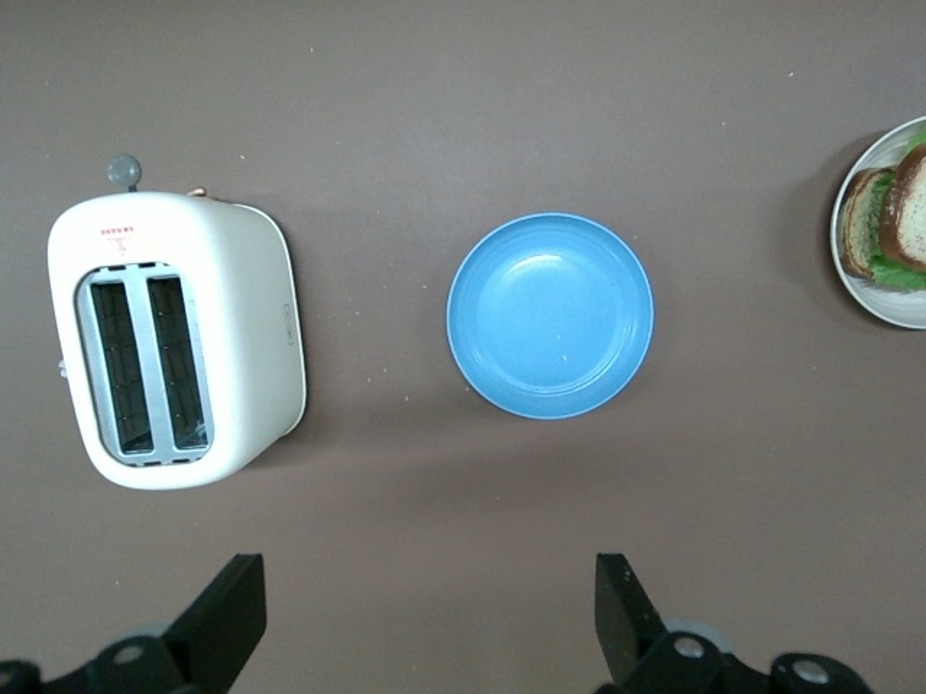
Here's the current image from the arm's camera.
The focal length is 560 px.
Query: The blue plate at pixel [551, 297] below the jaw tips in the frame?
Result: No
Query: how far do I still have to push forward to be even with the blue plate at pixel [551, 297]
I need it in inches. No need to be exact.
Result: 16 inches
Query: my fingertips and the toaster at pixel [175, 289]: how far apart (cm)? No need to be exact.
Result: 35 centimeters
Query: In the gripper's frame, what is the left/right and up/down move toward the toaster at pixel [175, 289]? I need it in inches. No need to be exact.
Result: Left: 8 inches, up: 3 inches
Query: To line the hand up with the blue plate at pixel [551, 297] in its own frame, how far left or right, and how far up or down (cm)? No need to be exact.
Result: Right: 9 centimeters, up: 8 centimeters
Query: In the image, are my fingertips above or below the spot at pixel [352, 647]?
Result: Above
